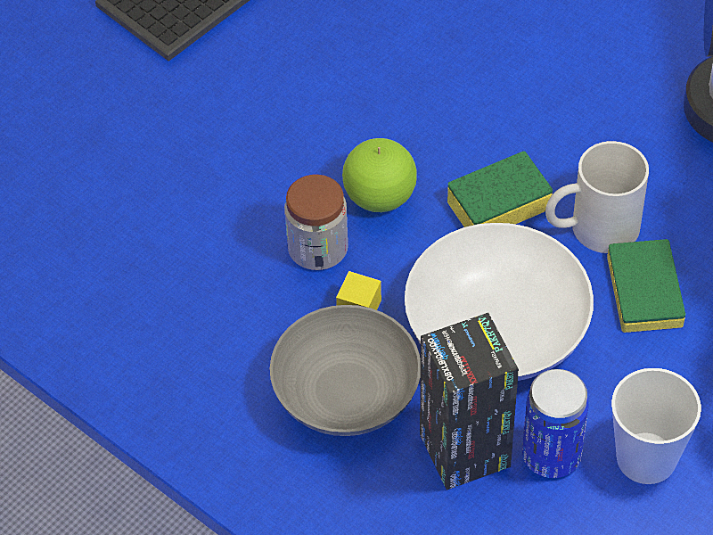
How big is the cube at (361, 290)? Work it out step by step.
Actual size ≈ 4.3 cm
Edges: (341, 288), (380, 292)
Apparent size = sqrt((380 - 341)^2 + (292 - 288)^2) = 39 px
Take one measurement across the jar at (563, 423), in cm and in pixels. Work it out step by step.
Actual size ≈ 5.9 cm
Edges: (525, 420), (585, 426)
Apparent size = sqrt((585 - 525)^2 + (426 - 420)^2) = 60 px
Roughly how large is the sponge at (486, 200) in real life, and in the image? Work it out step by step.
Actual size ≈ 10.6 cm
Edges: (455, 214), (543, 177)
Apparent size = sqrt((543 - 455)^2 + (214 - 177)^2) = 95 px
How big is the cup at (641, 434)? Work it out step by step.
Actual size ≈ 11.7 cm
Edges: (623, 472), (673, 372)
Apparent size = sqrt((673 - 623)^2 + (472 - 372)^2) = 112 px
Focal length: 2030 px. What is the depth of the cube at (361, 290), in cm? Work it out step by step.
Distance = focal length * actual size / apparent size = 2030 * 4.3 / 39 = 223.8 cm
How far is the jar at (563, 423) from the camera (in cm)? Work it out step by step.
Distance = focal length * actual size / apparent size = 2030 * 5.9 / 60 = 199.6 cm
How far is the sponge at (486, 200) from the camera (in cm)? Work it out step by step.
Distance = focal length * actual size / apparent size = 2030 * 10.6 / 95 = 226.5 cm
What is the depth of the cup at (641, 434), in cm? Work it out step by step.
Distance = focal length * actual size / apparent size = 2030 * 11.7 / 112 = 212.1 cm
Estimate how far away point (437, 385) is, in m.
1.95
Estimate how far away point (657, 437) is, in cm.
209.2
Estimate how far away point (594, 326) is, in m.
2.18
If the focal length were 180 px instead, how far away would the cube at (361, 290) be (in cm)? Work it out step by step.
Distance = focal length * actual size / apparent size = 180 * 4.3 / 39 = 19.8 cm
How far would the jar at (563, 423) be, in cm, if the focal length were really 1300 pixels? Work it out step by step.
Distance = focal length * actual size / apparent size = 1300 * 5.9 / 60 = 127.8 cm
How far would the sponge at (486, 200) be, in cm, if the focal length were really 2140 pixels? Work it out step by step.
Distance = focal length * actual size / apparent size = 2140 * 10.6 / 95 = 238.8 cm
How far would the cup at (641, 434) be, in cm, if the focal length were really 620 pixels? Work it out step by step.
Distance = focal length * actual size / apparent size = 620 * 11.7 / 112 = 64.8 cm
